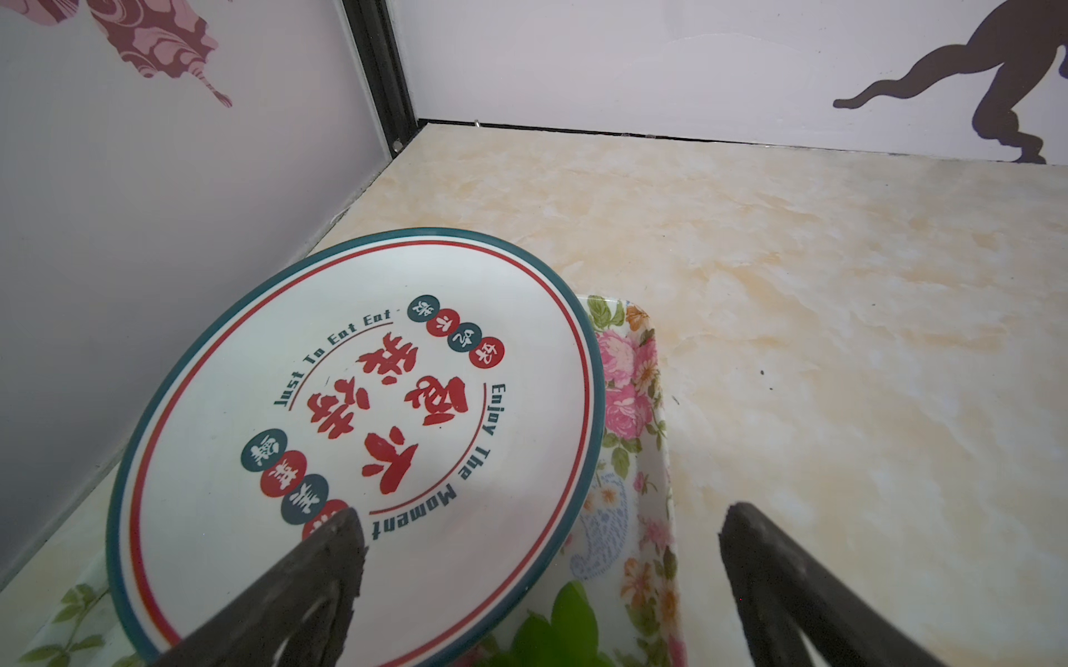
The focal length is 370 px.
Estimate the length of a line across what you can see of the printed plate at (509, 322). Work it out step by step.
Physical size ≈ 17.8 cm
Opposite edges: (133, 437), (597, 455)
Size in pixels = √((597 − 133)² + (455 − 437)²) = 464 px
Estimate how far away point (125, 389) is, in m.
0.221
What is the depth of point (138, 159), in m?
0.220
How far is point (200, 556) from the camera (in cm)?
12.1
